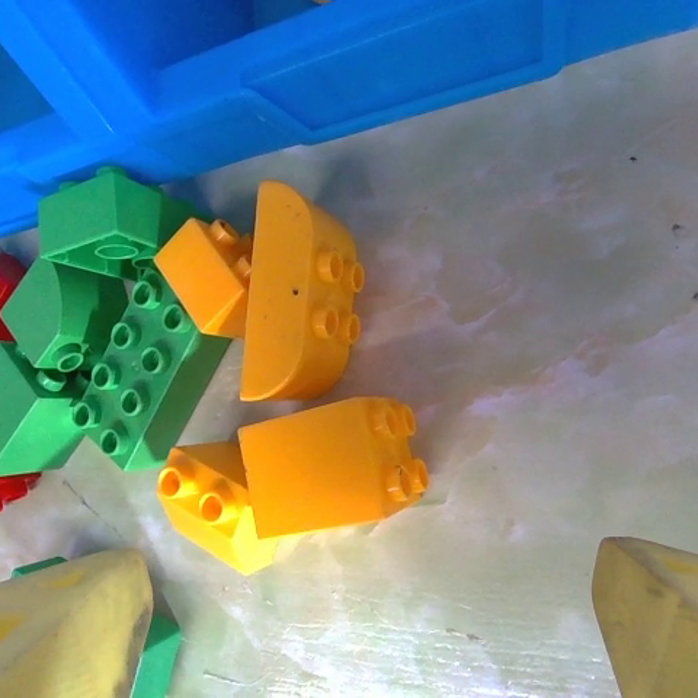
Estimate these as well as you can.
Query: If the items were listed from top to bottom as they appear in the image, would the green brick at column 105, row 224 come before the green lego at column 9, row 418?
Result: Yes
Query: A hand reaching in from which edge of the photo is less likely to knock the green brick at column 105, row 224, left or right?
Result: Right
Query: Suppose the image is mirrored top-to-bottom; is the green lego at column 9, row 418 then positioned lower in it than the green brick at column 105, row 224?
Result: No
